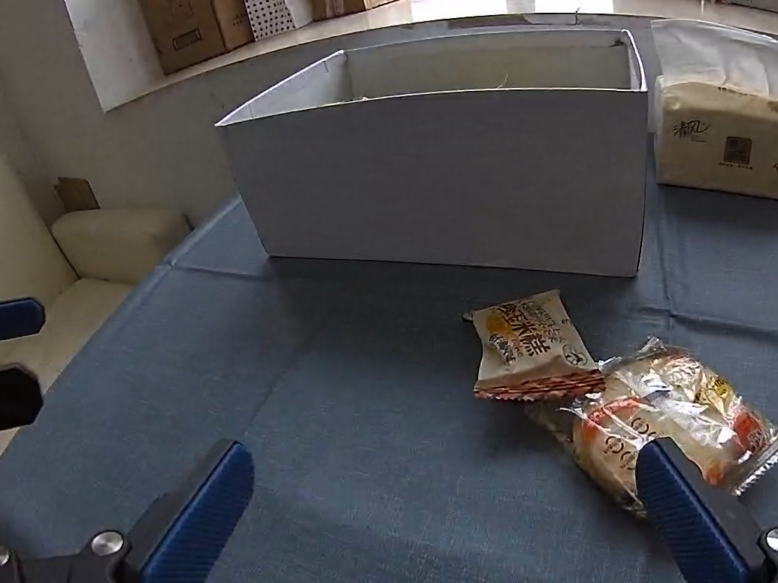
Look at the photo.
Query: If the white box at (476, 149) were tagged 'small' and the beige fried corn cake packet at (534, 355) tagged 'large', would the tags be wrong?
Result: Yes.
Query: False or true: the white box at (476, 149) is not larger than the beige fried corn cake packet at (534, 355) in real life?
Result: False.
